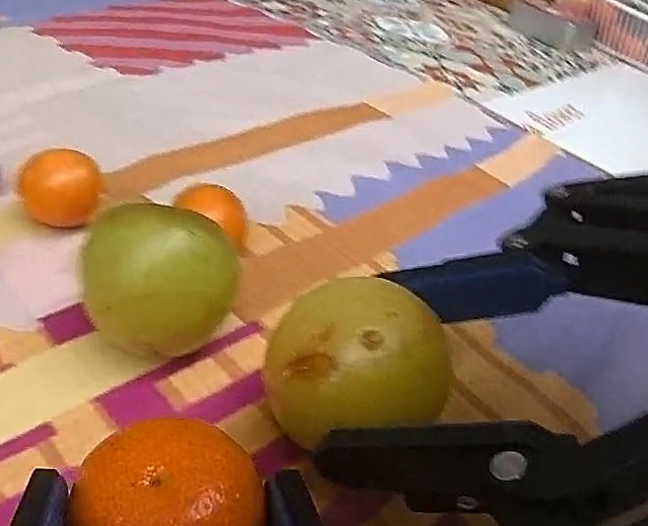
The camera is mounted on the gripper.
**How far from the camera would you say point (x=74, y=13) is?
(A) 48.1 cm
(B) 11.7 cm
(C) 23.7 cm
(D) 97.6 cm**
(A) 48.1 cm

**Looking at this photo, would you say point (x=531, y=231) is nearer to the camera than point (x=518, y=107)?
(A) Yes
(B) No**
(A) Yes

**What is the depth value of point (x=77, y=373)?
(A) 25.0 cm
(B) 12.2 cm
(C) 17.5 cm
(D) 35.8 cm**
(C) 17.5 cm

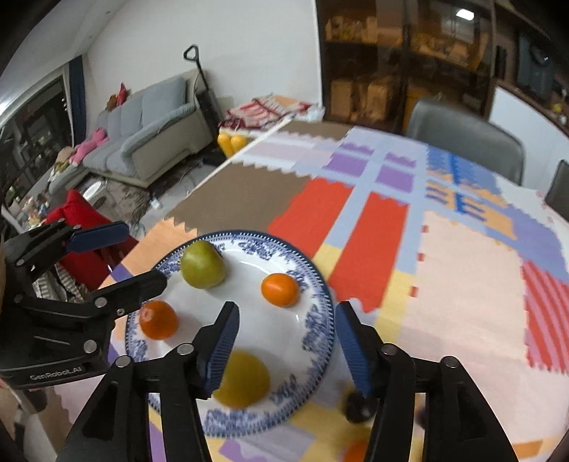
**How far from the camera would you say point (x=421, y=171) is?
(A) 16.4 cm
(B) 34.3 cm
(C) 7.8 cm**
(B) 34.3 cm

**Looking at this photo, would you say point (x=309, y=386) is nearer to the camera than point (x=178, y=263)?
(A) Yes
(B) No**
(A) Yes

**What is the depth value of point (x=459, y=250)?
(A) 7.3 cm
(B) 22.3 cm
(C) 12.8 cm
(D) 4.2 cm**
(B) 22.3 cm

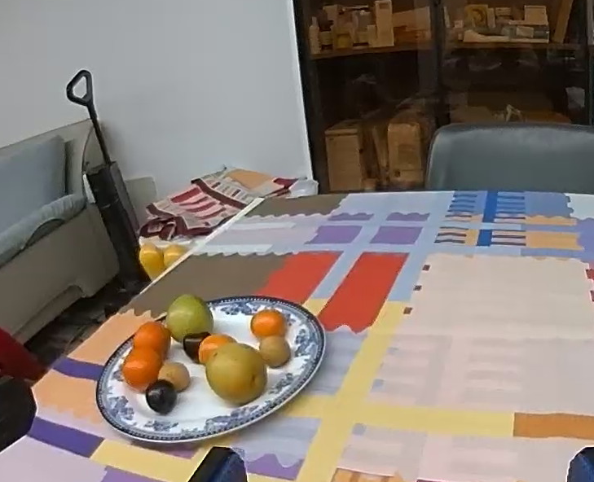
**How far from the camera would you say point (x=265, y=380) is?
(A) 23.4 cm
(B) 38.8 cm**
(B) 38.8 cm

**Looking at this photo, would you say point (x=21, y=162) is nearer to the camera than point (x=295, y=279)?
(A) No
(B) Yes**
(A) No

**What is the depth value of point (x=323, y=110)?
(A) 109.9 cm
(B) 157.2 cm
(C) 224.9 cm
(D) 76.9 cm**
(B) 157.2 cm

